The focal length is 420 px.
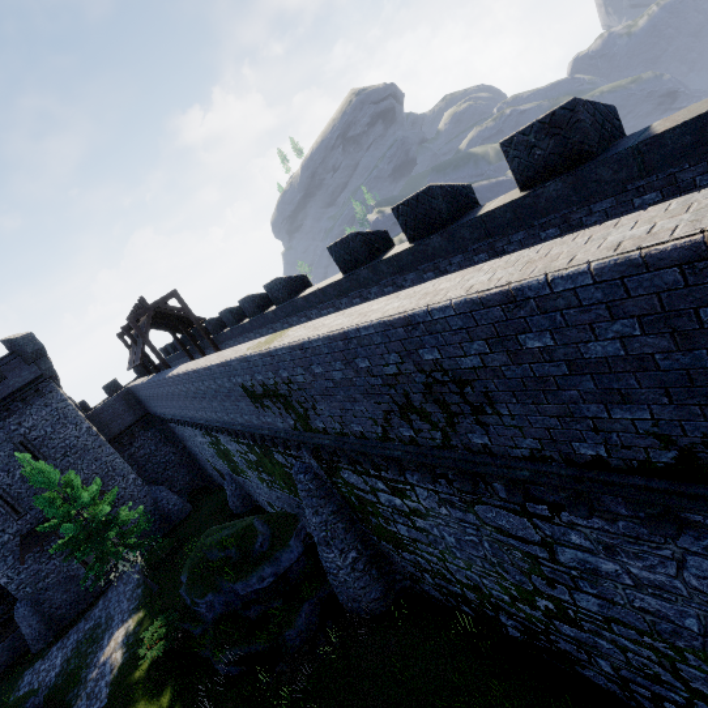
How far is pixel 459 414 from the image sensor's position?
6009 millimetres

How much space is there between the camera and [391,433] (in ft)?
25.1

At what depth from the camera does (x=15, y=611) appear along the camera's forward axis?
2508cm

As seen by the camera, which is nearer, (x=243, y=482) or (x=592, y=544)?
(x=592, y=544)

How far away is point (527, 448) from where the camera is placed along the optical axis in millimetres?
5495

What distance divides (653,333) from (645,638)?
654 centimetres

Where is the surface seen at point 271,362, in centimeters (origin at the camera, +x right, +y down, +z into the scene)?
(-191, 21, 944)

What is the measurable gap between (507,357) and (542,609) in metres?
7.25

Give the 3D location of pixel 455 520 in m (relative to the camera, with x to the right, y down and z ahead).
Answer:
(2.21, 3.69, 9.22)

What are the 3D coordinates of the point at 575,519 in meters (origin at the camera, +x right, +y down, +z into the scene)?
(3.36, 2.54, 6.51)

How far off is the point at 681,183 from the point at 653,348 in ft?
13.3

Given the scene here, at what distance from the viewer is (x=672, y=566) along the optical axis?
5.78 meters

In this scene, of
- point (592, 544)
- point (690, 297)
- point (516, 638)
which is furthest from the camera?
point (516, 638)

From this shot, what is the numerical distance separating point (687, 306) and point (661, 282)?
10.2 inches

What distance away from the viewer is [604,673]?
888 centimetres

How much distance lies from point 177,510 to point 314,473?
2218cm

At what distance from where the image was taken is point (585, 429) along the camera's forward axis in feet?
15.4

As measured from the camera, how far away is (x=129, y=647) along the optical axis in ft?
64.9

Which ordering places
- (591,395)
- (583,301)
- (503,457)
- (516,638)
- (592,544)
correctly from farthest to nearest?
(516,638)
(592,544)
(503,457)
(591,395)
(583,301)

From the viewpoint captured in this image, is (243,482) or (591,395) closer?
(591,395)

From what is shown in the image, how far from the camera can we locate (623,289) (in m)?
3.58

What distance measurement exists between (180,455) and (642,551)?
34544mm

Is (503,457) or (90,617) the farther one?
(90,617)
